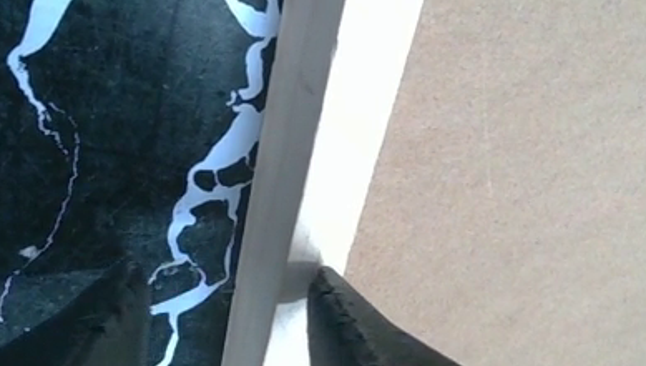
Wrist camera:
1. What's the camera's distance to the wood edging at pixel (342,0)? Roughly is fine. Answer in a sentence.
I'd estimate 0.12 m.
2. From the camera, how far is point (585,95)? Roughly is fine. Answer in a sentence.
That's 0.17 m.
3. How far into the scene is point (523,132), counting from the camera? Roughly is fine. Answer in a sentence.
Its depth is about 0.17 m.
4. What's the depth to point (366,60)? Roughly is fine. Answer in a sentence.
Point (366,60) sits about 0.13 m away.
